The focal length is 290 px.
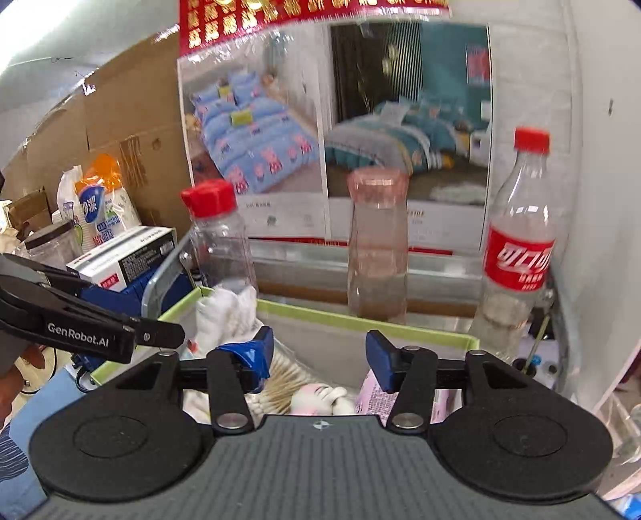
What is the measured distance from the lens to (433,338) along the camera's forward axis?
21.3cm

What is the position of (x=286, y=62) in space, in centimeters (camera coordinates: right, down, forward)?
(-4.2, -23.4, 29.4)

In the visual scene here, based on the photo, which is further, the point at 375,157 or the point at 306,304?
the point at 306,304

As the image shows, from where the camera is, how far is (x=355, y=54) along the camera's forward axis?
0.272 meters

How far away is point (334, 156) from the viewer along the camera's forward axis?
0.337 metres

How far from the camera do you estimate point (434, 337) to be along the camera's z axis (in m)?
0.213

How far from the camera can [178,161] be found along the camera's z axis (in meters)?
0.413

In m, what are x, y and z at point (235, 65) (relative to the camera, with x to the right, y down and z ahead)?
(-0.110, -0.248, 0.309)

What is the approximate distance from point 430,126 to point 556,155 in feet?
0.537

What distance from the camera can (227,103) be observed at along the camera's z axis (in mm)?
335

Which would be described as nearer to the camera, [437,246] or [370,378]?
[370,378]

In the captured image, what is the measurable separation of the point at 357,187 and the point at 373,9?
0.731 feet

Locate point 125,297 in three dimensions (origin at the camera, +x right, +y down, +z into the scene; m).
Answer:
(-0.249, 0.046, 0.317)

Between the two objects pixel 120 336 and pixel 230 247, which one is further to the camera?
pixel 230 247

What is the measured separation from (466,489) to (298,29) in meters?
0.393

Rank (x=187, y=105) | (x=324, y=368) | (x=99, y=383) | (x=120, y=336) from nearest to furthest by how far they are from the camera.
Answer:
(x=120, y=336) < (x=99, y=383) < (x=324, y=368) < (x=187, y=105)

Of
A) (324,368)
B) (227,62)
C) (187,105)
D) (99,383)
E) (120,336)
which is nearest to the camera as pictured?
(120,336)

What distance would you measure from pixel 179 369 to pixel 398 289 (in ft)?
0.712

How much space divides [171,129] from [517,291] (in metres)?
0.490

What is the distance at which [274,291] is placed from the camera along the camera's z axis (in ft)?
1.250

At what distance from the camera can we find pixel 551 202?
0.591 feet

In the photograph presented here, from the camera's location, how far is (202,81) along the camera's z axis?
12.89 inches

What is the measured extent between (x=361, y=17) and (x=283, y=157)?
19.9 cm
